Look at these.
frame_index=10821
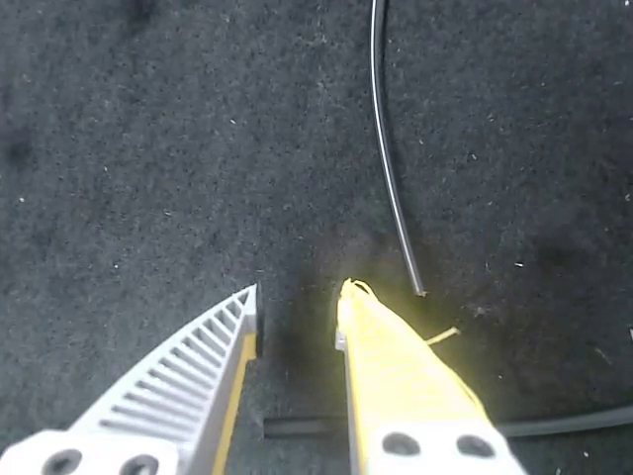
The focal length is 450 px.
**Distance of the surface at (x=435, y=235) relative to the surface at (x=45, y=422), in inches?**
5.2

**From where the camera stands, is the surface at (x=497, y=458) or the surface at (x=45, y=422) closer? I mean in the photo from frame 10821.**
surface at (x=497, y=458)

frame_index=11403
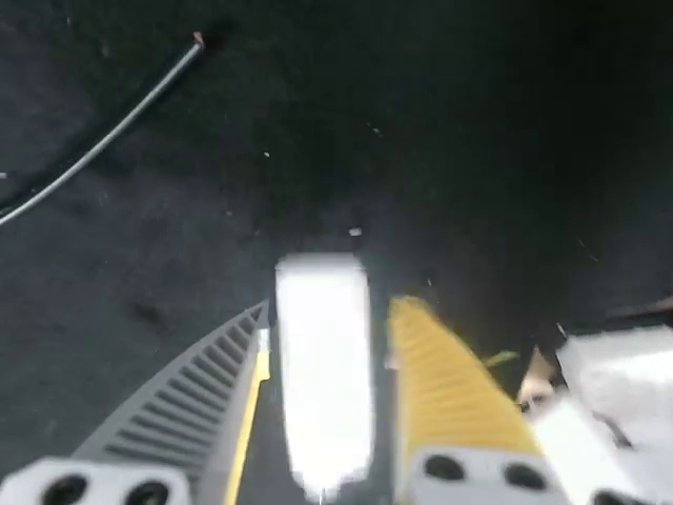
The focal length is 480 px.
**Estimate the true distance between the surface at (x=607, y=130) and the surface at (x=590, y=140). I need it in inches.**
0.2

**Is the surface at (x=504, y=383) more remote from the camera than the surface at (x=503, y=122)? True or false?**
True.

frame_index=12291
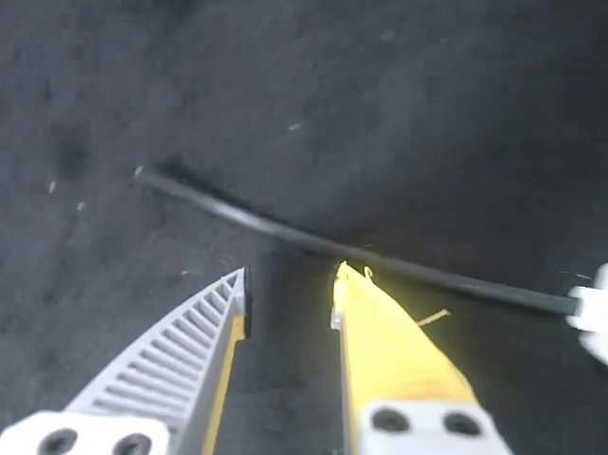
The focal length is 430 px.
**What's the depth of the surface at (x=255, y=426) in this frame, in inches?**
5.7

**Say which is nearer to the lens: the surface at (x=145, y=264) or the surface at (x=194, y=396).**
surface at (x=194, y=396)

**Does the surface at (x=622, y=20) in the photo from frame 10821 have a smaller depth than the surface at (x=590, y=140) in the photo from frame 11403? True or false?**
True.

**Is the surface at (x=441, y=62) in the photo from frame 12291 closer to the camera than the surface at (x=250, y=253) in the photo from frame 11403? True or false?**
True.

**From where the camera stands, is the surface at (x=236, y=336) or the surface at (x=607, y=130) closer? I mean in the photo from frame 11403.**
surface at (x=236, y=336)

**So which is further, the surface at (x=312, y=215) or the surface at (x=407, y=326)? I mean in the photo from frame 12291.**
surface at (x=312, y=215)

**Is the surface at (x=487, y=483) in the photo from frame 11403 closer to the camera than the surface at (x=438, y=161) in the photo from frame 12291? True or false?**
True.

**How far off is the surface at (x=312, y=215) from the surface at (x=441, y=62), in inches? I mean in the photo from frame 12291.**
2.2

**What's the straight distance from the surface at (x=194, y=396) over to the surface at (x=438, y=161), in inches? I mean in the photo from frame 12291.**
3.5

